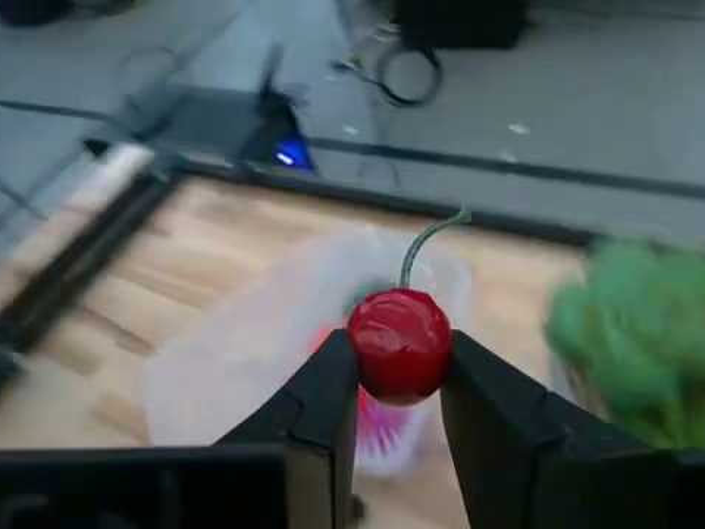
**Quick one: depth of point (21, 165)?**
246.9 centimetres.

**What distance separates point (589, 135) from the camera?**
171.7 centimetres.

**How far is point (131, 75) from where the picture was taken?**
280.5 centimetres.

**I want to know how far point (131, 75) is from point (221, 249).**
272.5 centimetres.

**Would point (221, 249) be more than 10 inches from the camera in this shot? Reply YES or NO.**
YES.

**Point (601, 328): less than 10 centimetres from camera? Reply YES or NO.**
NO.

